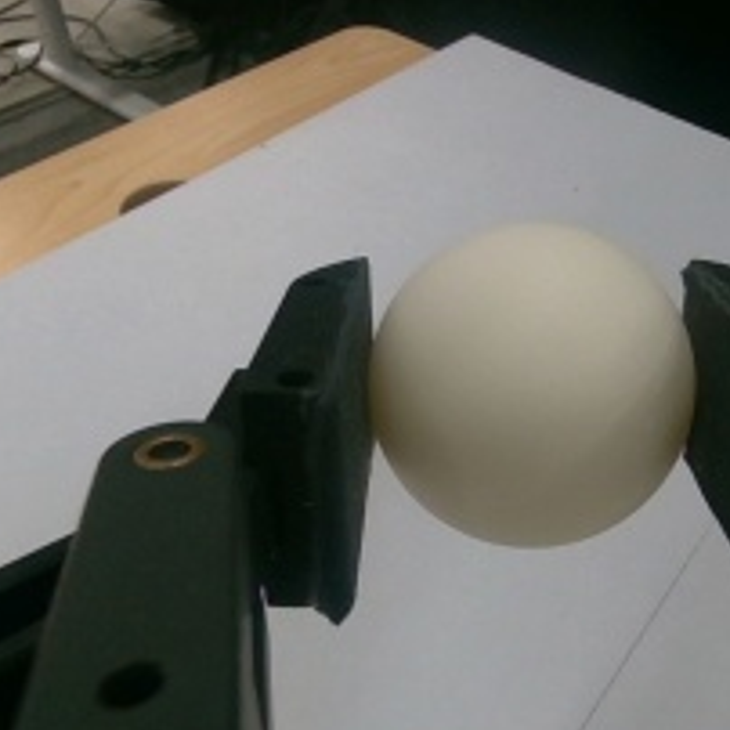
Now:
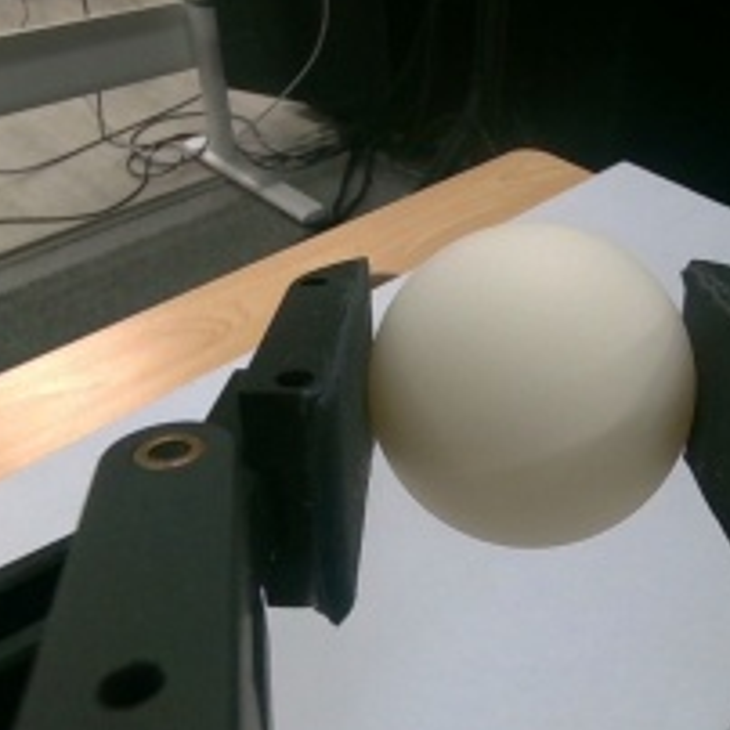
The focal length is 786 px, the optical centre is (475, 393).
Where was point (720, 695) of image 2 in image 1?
[567, 695]
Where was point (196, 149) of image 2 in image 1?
[31, 58]
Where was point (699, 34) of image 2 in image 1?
out of view
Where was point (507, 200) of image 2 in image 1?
[336, 86]
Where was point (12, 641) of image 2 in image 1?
on the gripper
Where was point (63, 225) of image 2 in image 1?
out of view
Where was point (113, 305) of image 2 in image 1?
out of view
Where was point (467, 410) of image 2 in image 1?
moved
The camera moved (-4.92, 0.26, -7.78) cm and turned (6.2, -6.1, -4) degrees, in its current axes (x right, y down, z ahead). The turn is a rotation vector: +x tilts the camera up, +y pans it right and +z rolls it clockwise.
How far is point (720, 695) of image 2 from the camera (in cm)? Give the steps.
In image 1: (567, 695)
Lens distortion: small
With the camera's turn undone = (567, 695) rotated by (-6.2, 6.1, 4) degrees = (634, 813)
Parallax in y = 813 - 695 = 118 px
Pixels from centre = 813 - 393 = 420 px
Depth = (focal length × move down - pixels from centre × move ahead) / parallax = (786 × 0.26 - 420 × (-7.78)) / 118 = (204.36 - (-3267.6)) / 118 = 3471.96 / 118 = 29.4 cm
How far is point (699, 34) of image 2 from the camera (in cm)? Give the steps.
In image 1: out of view, so can't triangulate
Depth by eye ≈ 129.9 cm
